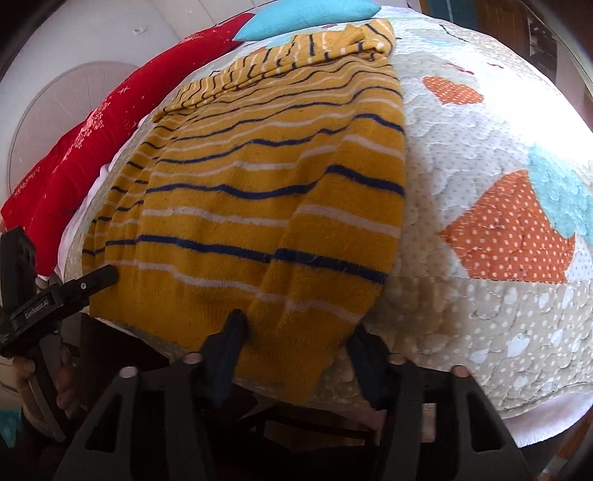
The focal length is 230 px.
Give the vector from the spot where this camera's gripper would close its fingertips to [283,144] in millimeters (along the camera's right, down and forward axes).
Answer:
(-7, -108, 6)

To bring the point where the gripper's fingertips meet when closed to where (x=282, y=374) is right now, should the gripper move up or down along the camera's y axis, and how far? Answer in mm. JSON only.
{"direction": "down", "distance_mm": 23}

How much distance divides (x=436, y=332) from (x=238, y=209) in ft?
0.400

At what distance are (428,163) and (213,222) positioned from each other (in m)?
0.129

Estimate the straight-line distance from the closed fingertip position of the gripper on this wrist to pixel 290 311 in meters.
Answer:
0.035

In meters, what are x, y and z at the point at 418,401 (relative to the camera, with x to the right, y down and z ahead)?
(0.038, 0.045, 0.051)

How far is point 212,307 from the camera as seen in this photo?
11.8 centimetres

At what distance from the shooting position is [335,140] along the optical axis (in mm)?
111

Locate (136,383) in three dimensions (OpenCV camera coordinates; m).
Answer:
(-0.055, 0.045, 0.056)

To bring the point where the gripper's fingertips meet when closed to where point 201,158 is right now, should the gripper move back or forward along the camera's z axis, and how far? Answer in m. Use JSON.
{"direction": "forward", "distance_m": 0.035}

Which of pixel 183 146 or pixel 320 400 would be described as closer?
pixel 320 400

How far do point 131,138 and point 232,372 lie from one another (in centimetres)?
67.9

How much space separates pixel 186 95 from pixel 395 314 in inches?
16.42

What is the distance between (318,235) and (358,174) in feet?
0.115

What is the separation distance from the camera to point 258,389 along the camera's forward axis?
0.372ft

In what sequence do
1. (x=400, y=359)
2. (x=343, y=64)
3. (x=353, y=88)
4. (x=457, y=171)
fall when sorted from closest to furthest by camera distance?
(x=400, y=359) < (x=457, y=171) < (x=353, y=88) < (x=343, y=64)

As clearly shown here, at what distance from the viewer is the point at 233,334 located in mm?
92

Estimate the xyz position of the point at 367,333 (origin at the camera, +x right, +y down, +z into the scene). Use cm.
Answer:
(3.2, 3.4, 9.1)

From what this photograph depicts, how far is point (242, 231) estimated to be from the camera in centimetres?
12.1

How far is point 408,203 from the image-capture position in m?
0.102

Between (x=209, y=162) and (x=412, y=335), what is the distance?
0.565ft

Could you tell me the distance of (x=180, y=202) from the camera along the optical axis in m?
0.136

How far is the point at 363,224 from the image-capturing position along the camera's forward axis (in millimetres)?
94

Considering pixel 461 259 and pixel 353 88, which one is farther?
pixel 353 88

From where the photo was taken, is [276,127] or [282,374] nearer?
[282,374]

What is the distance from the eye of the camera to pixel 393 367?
0.068m

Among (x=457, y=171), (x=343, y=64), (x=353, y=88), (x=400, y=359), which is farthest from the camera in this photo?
(x=343, y=64)
